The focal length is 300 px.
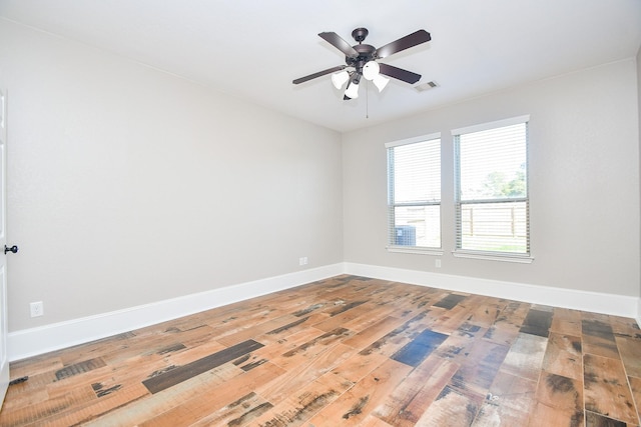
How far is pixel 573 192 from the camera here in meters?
3.61

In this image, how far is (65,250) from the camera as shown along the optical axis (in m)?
2.76

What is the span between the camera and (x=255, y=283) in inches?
171

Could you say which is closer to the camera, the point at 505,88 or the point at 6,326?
the point at 6,326

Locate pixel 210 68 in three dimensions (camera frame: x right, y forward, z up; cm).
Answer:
(-123, 336, 163)

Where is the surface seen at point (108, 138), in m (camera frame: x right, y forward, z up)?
(-2.14, 3.03, 0.76)

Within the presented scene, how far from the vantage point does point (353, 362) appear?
93.9 inches

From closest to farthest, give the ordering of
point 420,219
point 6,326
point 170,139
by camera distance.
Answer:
1. point 6,326
2. point 170,139
3. point 420,219

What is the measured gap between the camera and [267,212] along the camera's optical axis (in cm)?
455

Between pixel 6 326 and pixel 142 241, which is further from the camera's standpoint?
pixel 142 241

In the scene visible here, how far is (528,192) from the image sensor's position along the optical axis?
390cm

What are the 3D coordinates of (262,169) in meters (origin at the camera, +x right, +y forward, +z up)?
(-0.86, 4.48, 0.66)

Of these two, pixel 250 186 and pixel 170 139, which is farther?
pixel 250 186

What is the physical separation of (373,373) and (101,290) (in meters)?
2.69

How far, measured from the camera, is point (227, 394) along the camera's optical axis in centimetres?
199

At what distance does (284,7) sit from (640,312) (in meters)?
4.52

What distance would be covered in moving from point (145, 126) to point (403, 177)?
152 inches

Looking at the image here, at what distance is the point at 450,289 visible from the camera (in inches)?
179

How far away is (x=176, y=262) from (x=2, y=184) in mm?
1730

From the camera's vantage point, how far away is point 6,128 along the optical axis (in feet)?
7.76

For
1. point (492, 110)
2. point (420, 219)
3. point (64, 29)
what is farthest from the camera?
point (420, 219)

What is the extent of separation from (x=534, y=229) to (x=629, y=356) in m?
1.74

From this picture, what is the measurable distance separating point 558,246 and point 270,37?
4081 millimetres
